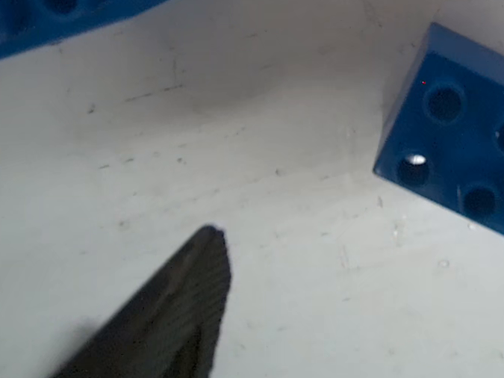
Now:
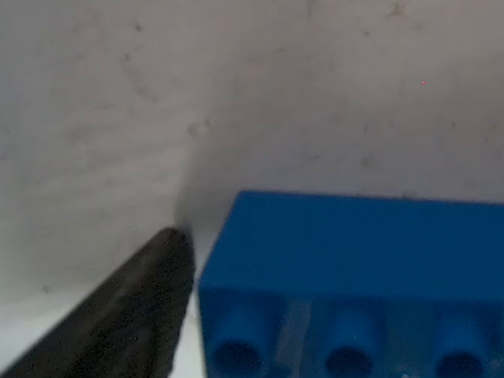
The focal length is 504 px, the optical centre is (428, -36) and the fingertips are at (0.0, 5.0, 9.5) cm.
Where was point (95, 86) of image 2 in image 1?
[340, 15]
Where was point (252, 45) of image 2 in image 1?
out of view
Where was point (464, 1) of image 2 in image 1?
out of view
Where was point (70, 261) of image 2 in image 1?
[300, 149]
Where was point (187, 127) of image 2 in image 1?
[397, 47]
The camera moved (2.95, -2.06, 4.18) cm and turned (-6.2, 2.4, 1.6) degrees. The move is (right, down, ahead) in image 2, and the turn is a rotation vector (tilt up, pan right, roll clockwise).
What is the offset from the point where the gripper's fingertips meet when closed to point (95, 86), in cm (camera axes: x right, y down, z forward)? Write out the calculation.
Same point in image 1: (340, 15)
Lens distortion: small
Without the rotation = (340, 15) rotated by (6.2, -2.4, -1.6) degrees = (319, -37)
Disparity in x = 319 − 95 = 224 px
Pixels from centre = 319 − 428 = -109 px
Depth = (focal length × move right − pixels from centre × move ahead) / disparity = (504 × 2.95 − (-109) × 4.18) / 224 = (1486.8 − (-455.62)) / 224 = 1942.42 / 224 = 8.7 cm
Right of the camera = (x − centre x) × depth / focal length = (95 − 428) × 8.7 / 504 = -5.7 cm
Down from the camera = (y − centre y) × depth / focal length = (86 − (-36)) × 8.7 / 504 = 2.1 cm
Offset = (right, down, depth) − fingertips = (-5.7, 2.1, 8.7) − (0.0, 5.0, 9.5) = (-5.7, -2.9, -0.8) cm
Between the fingers? no
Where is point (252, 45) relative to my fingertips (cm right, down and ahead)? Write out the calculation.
Same point in image 1: out of view, so can't triangulate
Estimated depth ≈ 8.4 cm
Right of the camera = (x − centre x) × depth / focal length = (252 − 428) × 8.4 / 504 = -2.9 cm
Down from the camera = (y − centre y) × depth / focal length = (45 − (-36)) × 8.4 / 504 = 1.3 cm
Offset = (right, down, depth) − fingertips = (-2.9, 1.3, 8.4) − (0.0, 5.0, 9.5) = (-2.9, -3.7, -1.1) cm
Between the fingers? no
